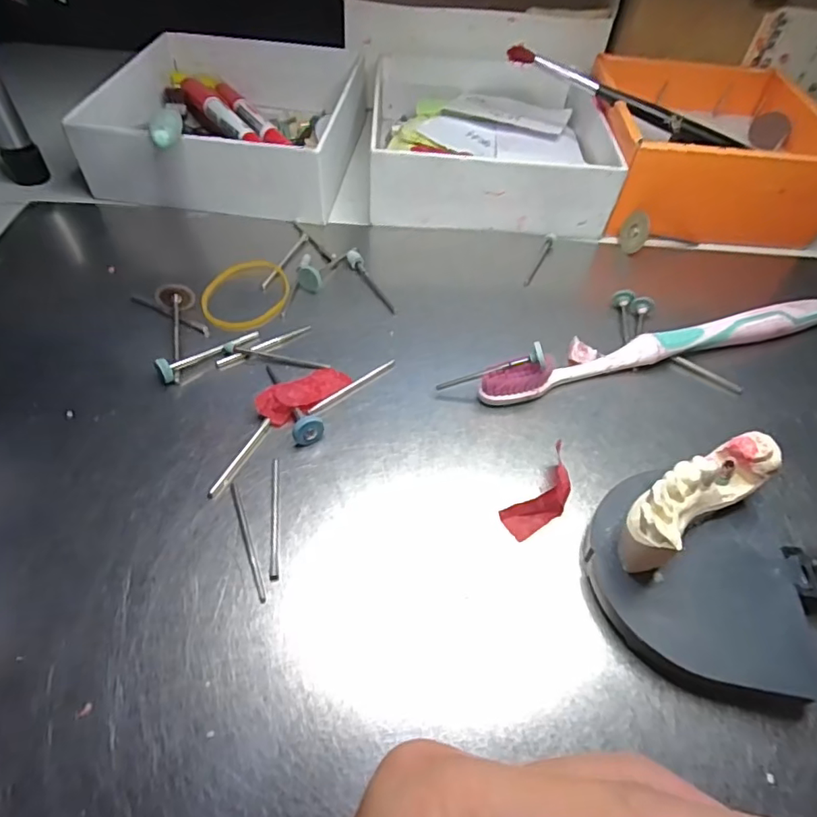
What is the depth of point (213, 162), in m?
0.307
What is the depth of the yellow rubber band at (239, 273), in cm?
25.1
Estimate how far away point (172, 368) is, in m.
0.217
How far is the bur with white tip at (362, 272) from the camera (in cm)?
25.8
